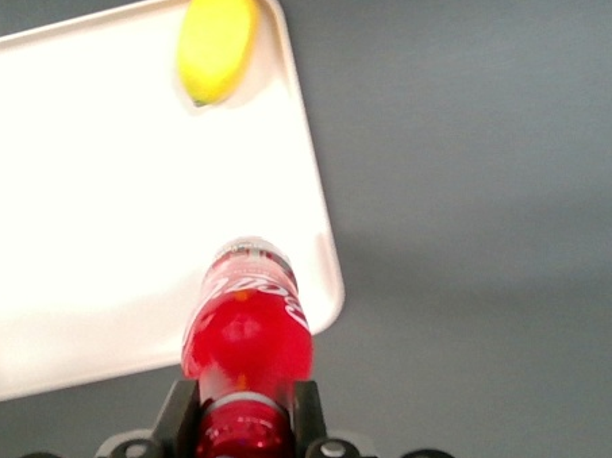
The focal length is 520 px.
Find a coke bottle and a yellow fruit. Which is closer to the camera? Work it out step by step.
Coke bottle: pixel (246, 345), depth ~ 16.6 cm
Yellow fruit: pixel (216, 38), depth ~ 32.0 cm
Depths: 16.6 < 32.0
Closer: coke bottle
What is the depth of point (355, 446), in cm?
10.8
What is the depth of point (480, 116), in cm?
37.5
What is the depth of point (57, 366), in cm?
40.5
